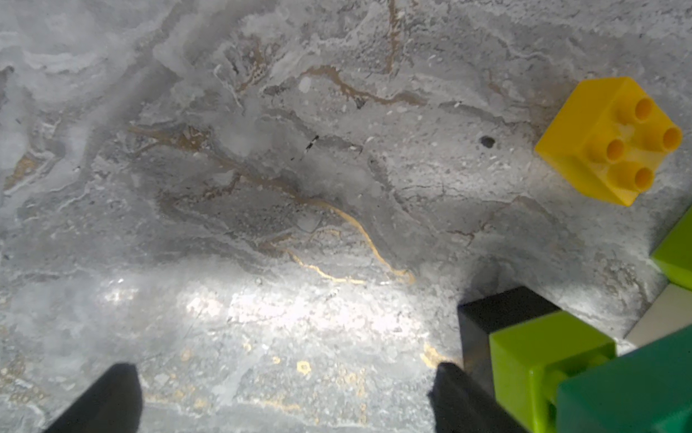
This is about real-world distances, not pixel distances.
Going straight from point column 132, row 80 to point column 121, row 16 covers 1.9 centimetres.
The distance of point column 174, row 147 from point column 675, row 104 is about 20.4 centimetres.
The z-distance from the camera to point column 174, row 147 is 11.9 centimetres.
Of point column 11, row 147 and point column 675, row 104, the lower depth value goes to point column 11, row 147.
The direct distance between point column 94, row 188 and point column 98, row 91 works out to 3.0 centimetres.
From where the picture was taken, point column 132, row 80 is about 11.0 centimetres away.
